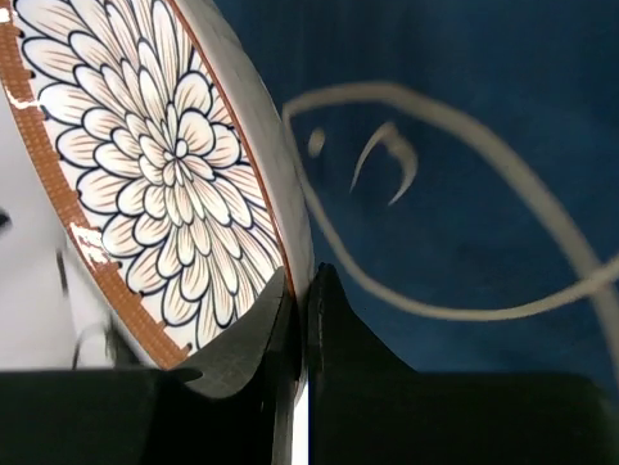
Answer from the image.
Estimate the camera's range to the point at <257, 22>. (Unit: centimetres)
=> 28.8 cm
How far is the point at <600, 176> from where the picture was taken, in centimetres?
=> 16.7 cm
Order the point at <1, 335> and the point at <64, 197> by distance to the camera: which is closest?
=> the point at <64, 197>
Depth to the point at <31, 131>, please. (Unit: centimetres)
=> 23.5 cm
